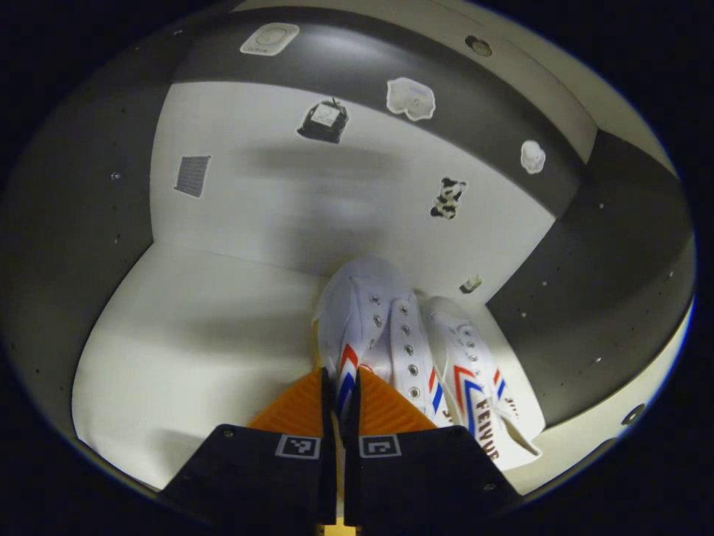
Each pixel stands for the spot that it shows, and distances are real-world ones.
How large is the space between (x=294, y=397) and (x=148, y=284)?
6.85 inches

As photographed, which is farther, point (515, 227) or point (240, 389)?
point (515, 227)

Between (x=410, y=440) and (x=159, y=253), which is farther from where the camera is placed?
(x=159, y=253)

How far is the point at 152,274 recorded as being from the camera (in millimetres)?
160

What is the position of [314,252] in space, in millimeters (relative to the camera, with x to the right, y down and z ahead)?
(-43, -18, 238)

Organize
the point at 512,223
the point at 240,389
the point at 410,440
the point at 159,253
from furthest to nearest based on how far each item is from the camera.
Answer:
the point at 512,223, the point at 159,253, the point at 240,389, the point at 410,440

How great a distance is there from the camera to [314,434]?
6.9cm

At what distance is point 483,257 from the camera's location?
283mm

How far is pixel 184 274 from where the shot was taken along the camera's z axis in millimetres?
180

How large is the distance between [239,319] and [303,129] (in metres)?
0.18

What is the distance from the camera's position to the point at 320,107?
0.14m

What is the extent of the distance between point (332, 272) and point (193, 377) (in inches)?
7.15

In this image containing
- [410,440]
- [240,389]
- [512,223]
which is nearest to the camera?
[410,440]

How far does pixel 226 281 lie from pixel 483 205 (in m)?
0.28

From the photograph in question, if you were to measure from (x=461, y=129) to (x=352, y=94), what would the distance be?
0.10m

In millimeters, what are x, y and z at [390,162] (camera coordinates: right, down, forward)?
(31, -104, 187)

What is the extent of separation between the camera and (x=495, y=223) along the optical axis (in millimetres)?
247

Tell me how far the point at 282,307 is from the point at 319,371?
3.74 inches

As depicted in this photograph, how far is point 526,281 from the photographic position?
293mm

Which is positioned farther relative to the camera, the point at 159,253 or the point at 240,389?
the point at 159,253

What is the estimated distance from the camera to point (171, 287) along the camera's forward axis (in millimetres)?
163

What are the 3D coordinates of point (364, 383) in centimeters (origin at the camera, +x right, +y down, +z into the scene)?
(0.5, 7.1, 11.6)

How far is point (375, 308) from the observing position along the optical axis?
162mm
